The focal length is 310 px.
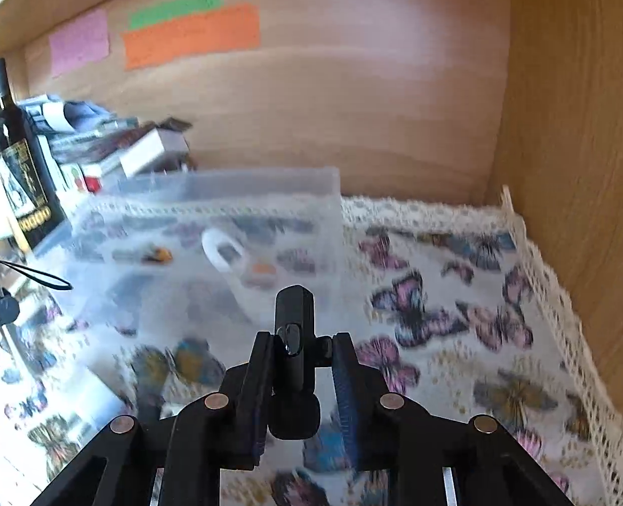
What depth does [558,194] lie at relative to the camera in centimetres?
21.4

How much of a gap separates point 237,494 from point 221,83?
1.406 ft

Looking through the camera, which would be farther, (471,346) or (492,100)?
(492,100)

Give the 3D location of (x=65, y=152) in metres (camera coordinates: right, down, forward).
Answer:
(-0.317, -0.136, 0.290)

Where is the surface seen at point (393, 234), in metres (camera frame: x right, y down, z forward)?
(0.089, -0.021, 0.328)

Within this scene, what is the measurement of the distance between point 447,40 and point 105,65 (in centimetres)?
47.9

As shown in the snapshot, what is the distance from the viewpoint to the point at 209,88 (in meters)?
0.356

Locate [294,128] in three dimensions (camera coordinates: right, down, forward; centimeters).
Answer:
(-2.1, -16.4, 38.2)

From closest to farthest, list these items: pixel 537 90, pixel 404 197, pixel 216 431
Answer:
pixel 216 431, pixel 537 90, pixel 404 197

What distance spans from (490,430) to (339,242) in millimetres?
262

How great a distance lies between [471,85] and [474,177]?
129 millimetres

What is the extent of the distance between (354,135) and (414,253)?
0.178 metres

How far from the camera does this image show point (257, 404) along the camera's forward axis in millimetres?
75

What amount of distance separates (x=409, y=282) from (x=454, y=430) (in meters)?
0.207

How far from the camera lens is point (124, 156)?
340 millimetres

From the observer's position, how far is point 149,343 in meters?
0.205

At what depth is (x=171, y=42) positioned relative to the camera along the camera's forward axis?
314mm

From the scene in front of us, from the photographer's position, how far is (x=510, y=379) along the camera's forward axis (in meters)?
0.170

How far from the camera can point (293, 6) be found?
0.283 metres

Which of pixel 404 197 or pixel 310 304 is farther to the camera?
pixel 404 197

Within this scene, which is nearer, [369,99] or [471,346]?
[471,346]

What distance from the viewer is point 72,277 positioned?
263mm

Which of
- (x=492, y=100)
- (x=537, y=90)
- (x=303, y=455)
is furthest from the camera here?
(x=492, y=100)
